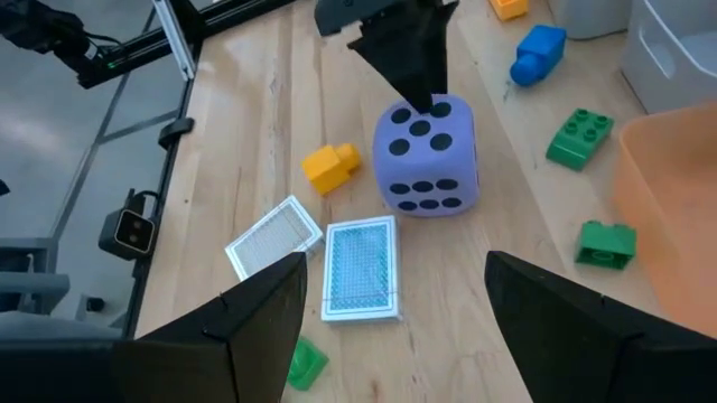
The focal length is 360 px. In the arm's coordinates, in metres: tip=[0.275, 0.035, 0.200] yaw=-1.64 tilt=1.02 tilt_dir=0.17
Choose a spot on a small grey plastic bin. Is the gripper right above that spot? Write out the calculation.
Small grey plastic bin: pixel (668, 63)
Where the gripper would land: (469, 375)
Gap right in the image ≈ 0.181 m
Gap up in the image ≈ 0.186 m
Image right, in the arm's axes = (cos(yaw), sin(yaw)) = (cos(-1.64), sin(-1.64)) = (-0.069, -0.998)
Image up, in the arm's axes = (-sin(yaw), cos(yaw)) = (0.998, -0.069)
Move = gap right * image right + gap up * image up = 0.181 * (-0.069, -0.998) + 0.186 * (0.998, -0.069) = (0.173, -0.193) m
Target = tip + move = (0.275, 0.035) + (0.173, -0.193) = (0.448, -0.158) m
Length of the move = sqrt(0.173^2 + (-0.193)^2) = 0.259 m
Lined up (within 0.02 m)? 0.259 >= 0.02, so no
